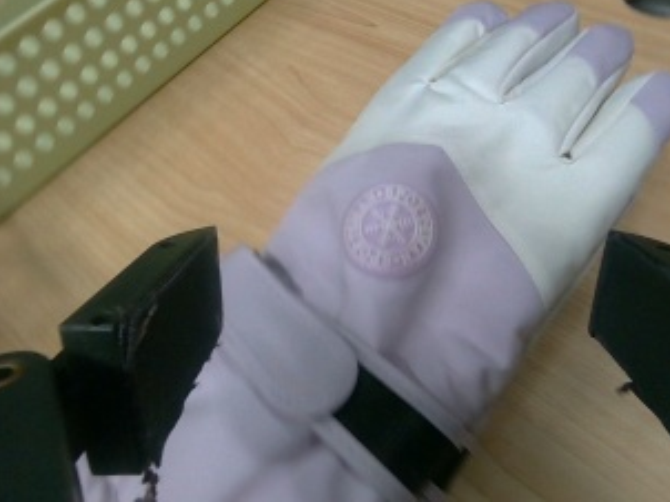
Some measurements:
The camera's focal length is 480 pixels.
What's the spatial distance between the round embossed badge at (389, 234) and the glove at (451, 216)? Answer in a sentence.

The direct distance between the round embossed badge at (389, 234) and the glove at (451, 216) works out to 2.1 cm.

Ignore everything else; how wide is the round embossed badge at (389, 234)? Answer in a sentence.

In reality, the round embossed badge at (389, 234) is 2.7 cm wide.

